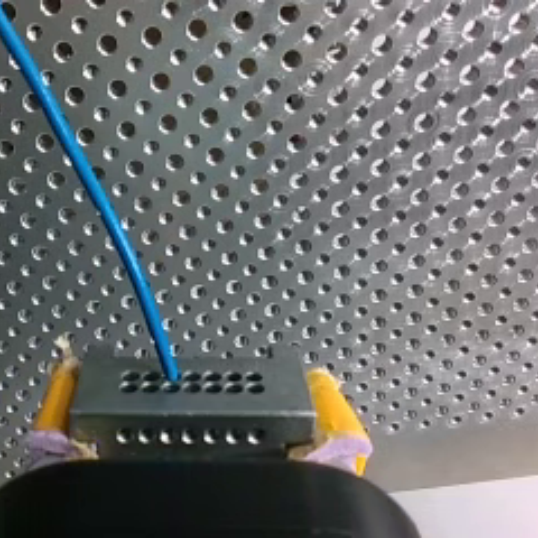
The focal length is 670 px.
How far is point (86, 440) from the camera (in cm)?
11.3
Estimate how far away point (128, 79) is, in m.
0.308
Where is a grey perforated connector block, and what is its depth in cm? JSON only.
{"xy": [236, 409], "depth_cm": 11.1}
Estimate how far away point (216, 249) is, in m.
0.362
